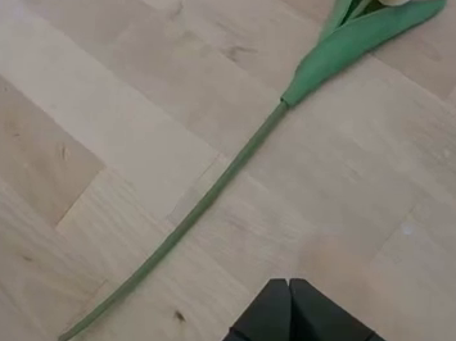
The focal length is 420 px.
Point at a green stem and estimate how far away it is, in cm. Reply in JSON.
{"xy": [256, 141], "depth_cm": 22.8}
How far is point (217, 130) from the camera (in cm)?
23.4
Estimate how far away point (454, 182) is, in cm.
20.7
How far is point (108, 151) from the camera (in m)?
0.243
